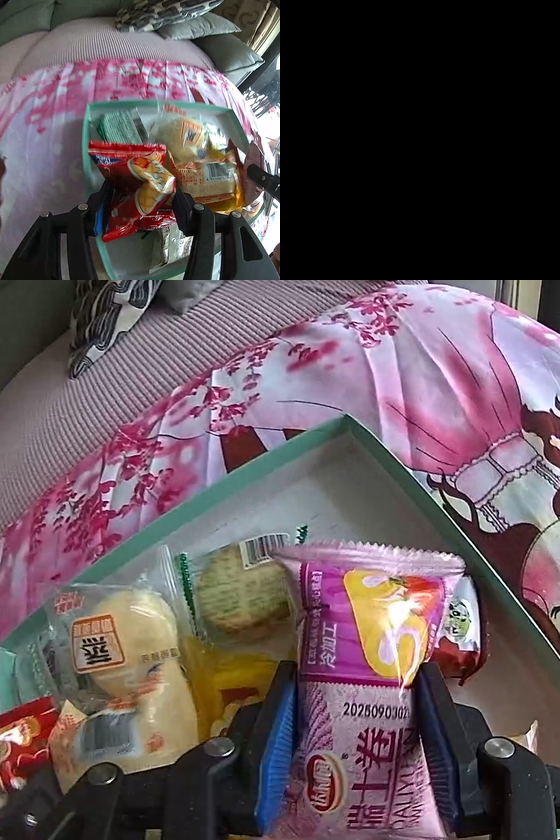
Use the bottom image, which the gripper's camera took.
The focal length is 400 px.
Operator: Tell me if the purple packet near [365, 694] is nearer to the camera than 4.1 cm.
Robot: no
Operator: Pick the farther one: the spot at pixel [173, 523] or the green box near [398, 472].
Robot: the spot at pixel [173, 523]
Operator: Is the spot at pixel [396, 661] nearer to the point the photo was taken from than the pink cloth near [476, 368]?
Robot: yes
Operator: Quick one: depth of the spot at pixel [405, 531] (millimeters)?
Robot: 188 mm
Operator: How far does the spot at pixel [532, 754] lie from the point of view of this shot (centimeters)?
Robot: 6.1 cm
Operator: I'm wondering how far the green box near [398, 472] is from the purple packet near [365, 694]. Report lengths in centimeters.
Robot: 12.5 cm
